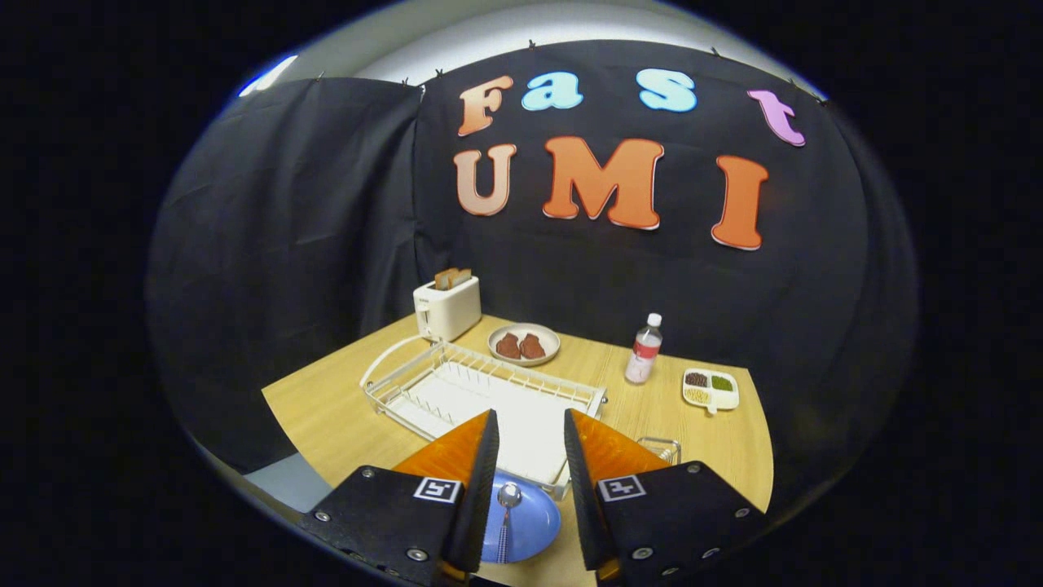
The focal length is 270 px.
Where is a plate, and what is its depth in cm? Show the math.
Location: (523, 328)
Edges: (488, 344), (560, 344)
Apparent span = 560 - 488 = 72 px
Actual span ≈ 19.3 cm
Depth = focal length × actual span / apparent span = 270 × 19.3 / 72 = 72.4 cm
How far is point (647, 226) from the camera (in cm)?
64.0
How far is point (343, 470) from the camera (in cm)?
27.1
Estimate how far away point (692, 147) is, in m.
0.485
